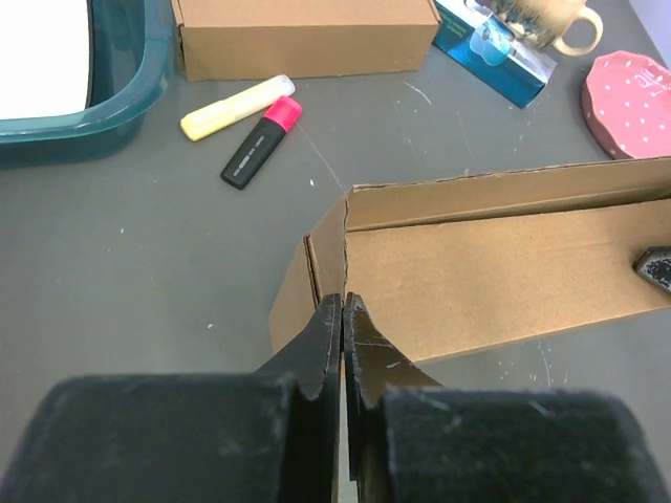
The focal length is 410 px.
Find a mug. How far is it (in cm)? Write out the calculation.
Position in the image: (539, 21)
Endpoints: (510, 28), (603, 28)
Apparent span = 603 - 510 = 93 px
Real span ≈ 10.5 cm
Distance from the camera = focal length * real span / apparent span = 410 * 10.5 / 93 = 46.3 cm
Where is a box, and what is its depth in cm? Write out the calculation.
Position in the image: (467, 264)
Endpoints: (463, 177), (480, 349)
Apparent span = sqrt((480 - 463)^2 + (349 - 177)^2) = 173 px
Real span ≈ 7.3 cm
Distance from the camera = focal length * real span / apparent span = 410 * 7.3 / 173 = 17.3 cm
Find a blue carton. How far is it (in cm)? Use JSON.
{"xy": [472, 36], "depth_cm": 47.4}
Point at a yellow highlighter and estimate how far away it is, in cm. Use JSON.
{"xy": [213, 117], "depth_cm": 36.9}
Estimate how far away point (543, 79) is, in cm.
46.4
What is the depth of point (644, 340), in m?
0.42
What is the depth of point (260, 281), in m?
0.34
